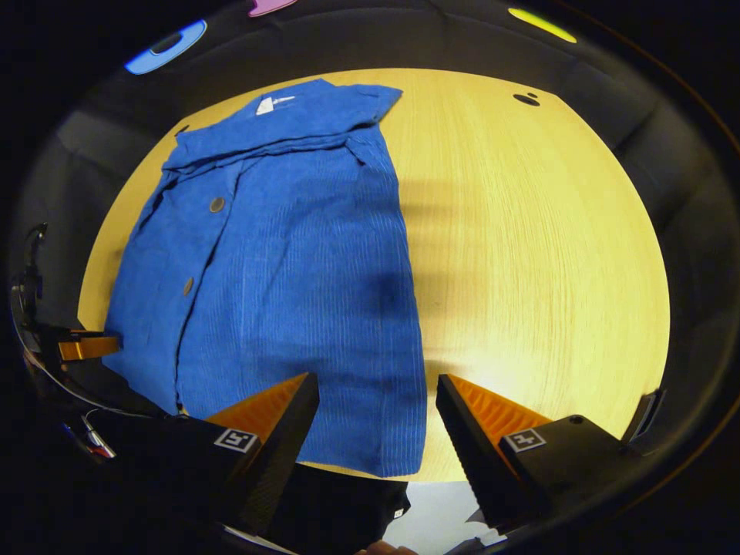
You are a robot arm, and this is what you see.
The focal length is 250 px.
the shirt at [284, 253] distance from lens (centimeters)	21
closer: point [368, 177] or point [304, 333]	point [304, 333]
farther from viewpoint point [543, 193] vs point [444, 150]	point [444, 150]
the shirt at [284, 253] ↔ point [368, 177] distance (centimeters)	11
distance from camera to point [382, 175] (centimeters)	21
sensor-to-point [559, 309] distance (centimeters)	17
